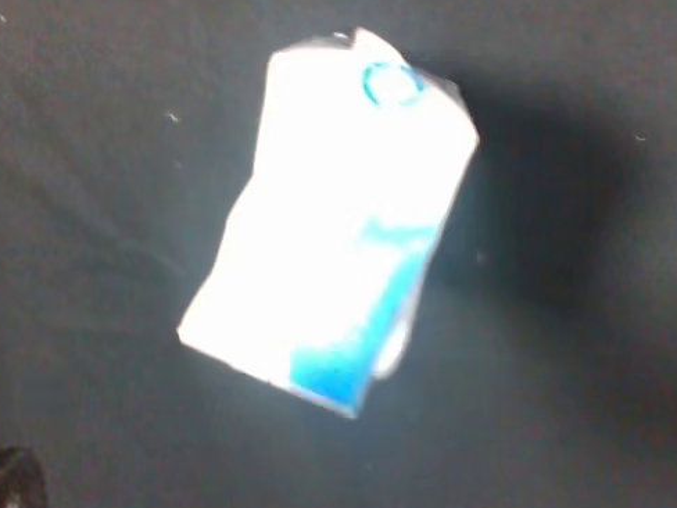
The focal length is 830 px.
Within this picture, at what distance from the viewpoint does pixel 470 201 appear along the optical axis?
265 millimetres

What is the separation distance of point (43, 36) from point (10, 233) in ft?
0.22

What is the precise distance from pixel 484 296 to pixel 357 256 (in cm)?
11.6

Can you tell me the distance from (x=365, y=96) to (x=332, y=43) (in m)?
0.02

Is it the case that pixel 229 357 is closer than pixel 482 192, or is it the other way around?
pixel 229 357

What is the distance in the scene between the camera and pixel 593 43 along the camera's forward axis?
25.2cm

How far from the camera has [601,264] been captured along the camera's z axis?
266 mm

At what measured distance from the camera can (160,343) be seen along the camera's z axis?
285mm

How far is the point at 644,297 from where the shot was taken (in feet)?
0.88

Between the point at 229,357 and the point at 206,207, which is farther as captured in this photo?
the point at 206,207

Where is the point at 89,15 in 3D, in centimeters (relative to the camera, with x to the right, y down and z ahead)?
(-7.8, -7.4, 26.3)

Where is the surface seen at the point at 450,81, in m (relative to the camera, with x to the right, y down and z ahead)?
(0.034, -0.053, 0.257)

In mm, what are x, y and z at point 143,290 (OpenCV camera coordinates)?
(-66, 12, 281)

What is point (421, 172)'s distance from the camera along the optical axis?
160 mm

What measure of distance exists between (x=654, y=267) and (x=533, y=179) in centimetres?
4.7

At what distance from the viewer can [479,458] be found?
28.3 centimetres

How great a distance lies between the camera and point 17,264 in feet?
0.93

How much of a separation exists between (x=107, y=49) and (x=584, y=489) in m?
0.21

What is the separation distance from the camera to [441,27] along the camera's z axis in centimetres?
25.5

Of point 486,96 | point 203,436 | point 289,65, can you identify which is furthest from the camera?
point 203,436

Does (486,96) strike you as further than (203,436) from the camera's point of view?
No

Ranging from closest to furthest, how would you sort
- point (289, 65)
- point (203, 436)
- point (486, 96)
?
1. point (289, 65)
2. point (486, 96)
3. point (203, 436)

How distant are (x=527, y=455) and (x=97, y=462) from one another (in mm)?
150
